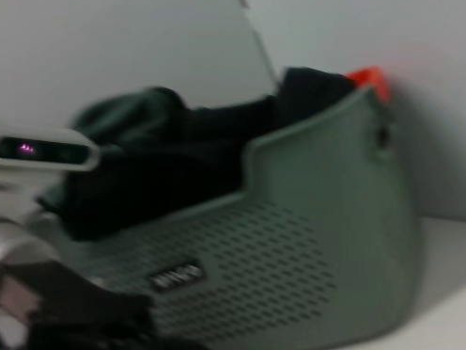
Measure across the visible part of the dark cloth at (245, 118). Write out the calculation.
Actual size ≈ 30.0 cm
Opposite edges: (63, 182), (353, 82)
Size in pixels = √((353 − 63)² + (182 − 82)²) = 307 px
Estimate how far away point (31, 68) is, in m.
0.742
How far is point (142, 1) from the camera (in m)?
0.793
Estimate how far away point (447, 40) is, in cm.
56.1
